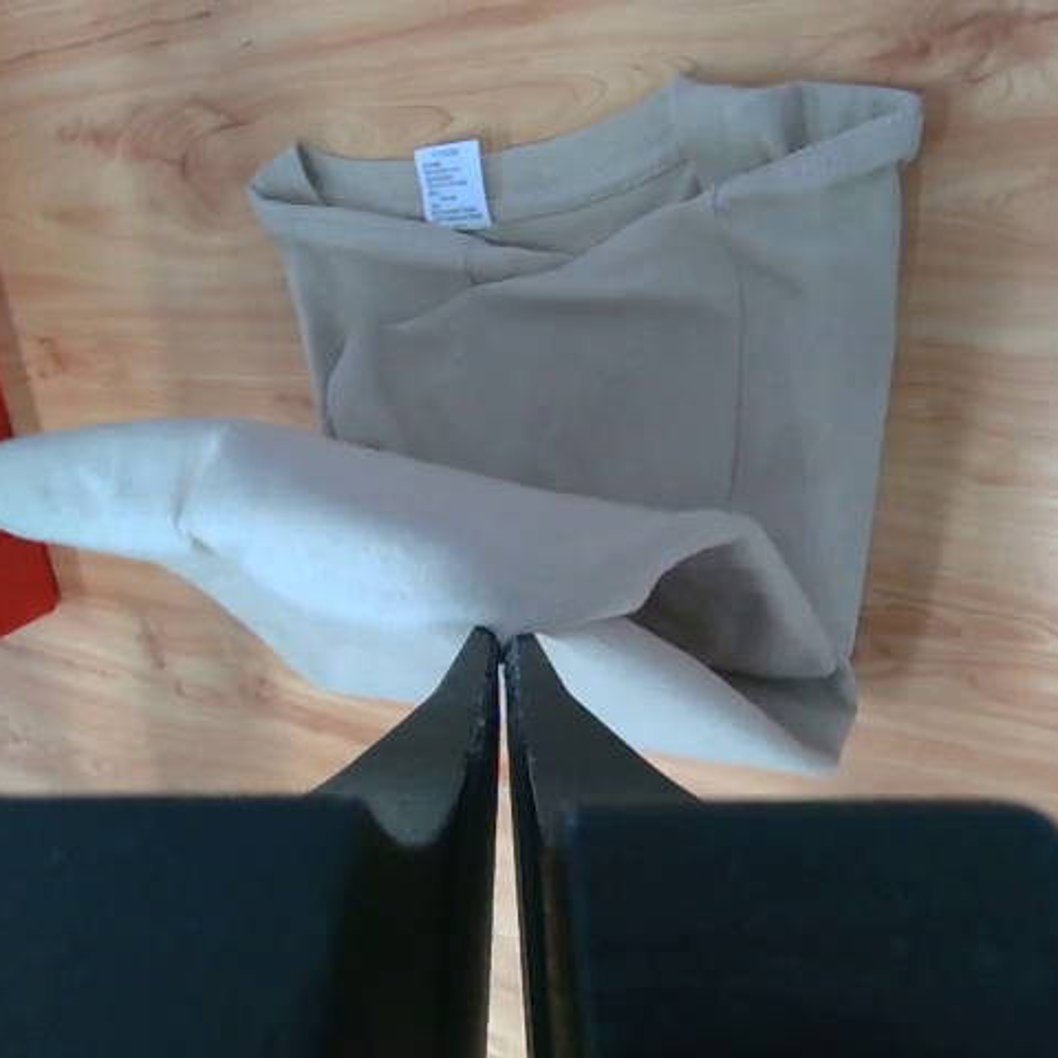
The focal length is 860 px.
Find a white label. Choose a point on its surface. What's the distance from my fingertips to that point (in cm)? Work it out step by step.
Where the fingertips would meet: pixel (504, 642), depth: about 14.9 cm
White label: pixel (448, 166), depth: about 31.6 cm
Ahead = object depth - fingertip depth = 31.6 - 14.9 = 16.7 cm
Right of the fingertips: about -2.2 cm
Down from the fingertips: about -15.4 cm
Distance = sqrt(ahead^2 + right^2 + down^2) = sqrt(16.7^2 + (-2.2)^2 + (-15.4)^2) = 22.8 cm
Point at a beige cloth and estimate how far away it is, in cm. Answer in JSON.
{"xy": [660, 336], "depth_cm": 29.0}
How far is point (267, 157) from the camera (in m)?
0.366
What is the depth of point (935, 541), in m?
0.279
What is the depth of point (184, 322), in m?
0.423
